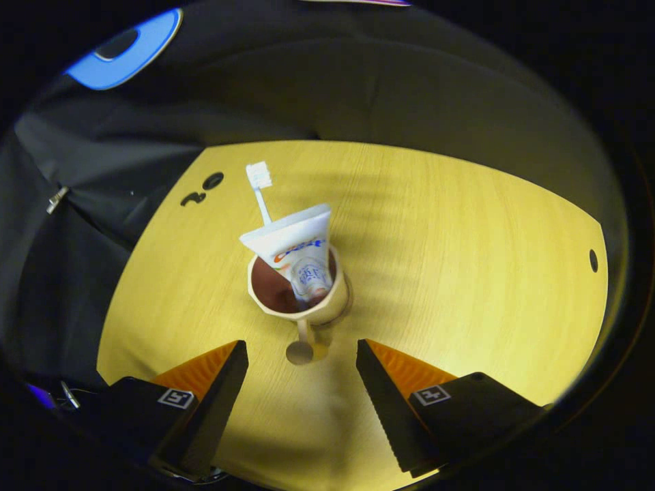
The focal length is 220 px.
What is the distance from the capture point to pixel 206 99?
249 millimetres

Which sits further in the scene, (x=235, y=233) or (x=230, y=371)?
(x=235, y=233)

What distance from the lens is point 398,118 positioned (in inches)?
10.50

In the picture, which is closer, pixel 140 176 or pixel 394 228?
pixel 394 228

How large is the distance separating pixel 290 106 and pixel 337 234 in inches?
9.70

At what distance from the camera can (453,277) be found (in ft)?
0.810

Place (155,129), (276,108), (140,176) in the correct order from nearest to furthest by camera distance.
(276,108) → (155,129) → (140,176)

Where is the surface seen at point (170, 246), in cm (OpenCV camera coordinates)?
(-30.3, 0.0, 34.7)

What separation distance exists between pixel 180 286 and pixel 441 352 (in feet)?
1.312

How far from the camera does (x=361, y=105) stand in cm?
25.6

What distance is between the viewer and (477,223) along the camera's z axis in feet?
0.892

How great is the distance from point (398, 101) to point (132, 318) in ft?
2.031

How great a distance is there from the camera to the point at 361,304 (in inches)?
9.91

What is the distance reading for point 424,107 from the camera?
0.223 metres

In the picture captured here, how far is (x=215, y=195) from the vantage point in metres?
0.390

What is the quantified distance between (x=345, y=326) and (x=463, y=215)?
24.6cm

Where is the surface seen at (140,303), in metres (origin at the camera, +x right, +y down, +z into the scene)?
(-0.354, 0.127, 0.294)

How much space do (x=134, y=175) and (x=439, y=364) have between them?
2.723 ft

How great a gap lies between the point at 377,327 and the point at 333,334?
53mm

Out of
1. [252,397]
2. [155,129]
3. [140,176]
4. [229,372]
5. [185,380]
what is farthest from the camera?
[140,176]

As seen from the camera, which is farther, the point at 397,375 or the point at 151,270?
the point at 151,270

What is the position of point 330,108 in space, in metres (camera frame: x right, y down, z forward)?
(0.013, -0.240, 0.279)

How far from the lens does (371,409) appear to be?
0.606 ft
